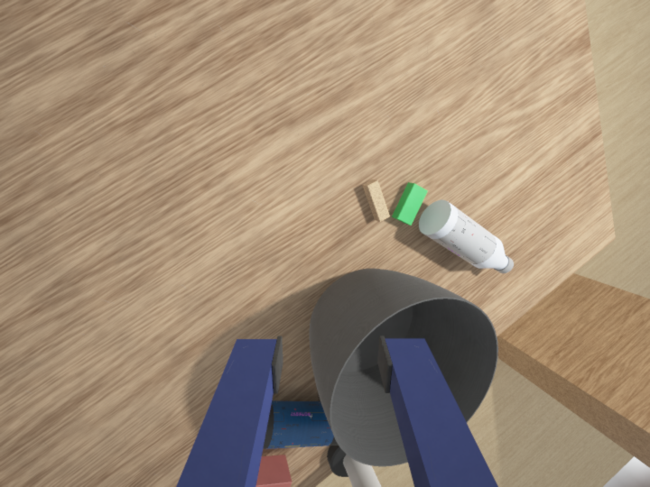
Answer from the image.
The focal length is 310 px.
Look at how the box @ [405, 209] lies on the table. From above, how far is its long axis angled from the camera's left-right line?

Approximately 64°.

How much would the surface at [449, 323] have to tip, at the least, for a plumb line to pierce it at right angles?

Approximately 82°.

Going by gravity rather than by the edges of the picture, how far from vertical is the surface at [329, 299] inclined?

Approximately 13°.

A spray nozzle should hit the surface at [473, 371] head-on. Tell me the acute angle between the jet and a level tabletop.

Approximately 3°.

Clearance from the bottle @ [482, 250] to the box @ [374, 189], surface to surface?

Approximately 5.9cm.

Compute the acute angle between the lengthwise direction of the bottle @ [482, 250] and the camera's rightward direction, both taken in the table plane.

Approximately 31°.

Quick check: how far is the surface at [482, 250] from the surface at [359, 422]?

Approximately 30.5cm.

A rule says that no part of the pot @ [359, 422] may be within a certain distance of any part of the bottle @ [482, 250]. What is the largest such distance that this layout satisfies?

Approximately 6.5cm.

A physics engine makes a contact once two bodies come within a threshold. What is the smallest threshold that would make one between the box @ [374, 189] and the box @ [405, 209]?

Approximately 1.3cm.

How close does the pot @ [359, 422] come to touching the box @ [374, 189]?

Approximately 6.8cm.

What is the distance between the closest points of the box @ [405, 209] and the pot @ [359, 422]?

Approximately 7.2cm.

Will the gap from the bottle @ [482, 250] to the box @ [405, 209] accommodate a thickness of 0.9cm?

Yes.

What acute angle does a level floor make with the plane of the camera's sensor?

Approximately 25°.

